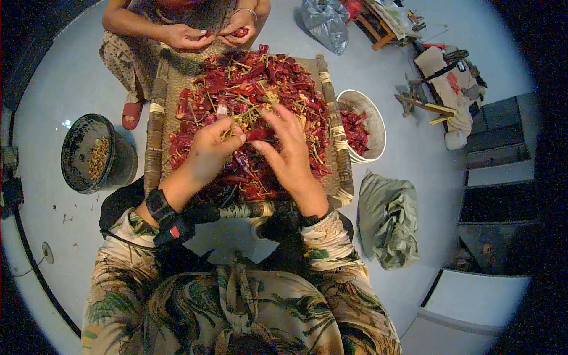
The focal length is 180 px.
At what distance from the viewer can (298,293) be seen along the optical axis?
0.753 feet

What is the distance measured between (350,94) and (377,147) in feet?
0.846

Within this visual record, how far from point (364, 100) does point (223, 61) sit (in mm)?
583

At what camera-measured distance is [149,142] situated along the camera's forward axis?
13.38 inches

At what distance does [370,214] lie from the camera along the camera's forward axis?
2.852 ft

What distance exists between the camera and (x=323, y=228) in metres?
0.321

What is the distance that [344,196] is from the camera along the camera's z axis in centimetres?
50.4

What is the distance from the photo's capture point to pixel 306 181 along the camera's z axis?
1.016ft

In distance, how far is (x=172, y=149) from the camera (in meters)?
0.393

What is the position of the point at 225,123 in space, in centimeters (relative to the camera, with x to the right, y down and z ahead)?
(-7.3, -8.2, 26.9)

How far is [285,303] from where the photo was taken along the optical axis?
20.9cm

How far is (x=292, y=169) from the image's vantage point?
29.8 cm

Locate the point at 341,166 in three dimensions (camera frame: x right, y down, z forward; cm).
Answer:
(21.3, -2.8, 53.0)

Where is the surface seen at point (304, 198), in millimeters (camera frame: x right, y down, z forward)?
(57, 39, 313)

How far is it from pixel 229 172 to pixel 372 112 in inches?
25.99
